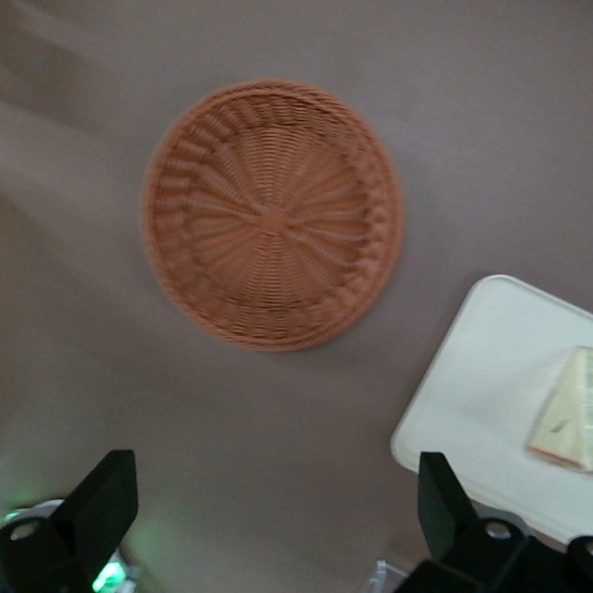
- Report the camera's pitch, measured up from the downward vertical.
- 14 degrees
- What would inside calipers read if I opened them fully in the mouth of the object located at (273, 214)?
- 10.8 in
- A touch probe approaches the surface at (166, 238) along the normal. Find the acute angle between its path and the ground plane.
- 35 degrees
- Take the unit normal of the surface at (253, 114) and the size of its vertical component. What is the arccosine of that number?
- 57 degrees
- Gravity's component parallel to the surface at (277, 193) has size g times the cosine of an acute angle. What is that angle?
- 89 degrees
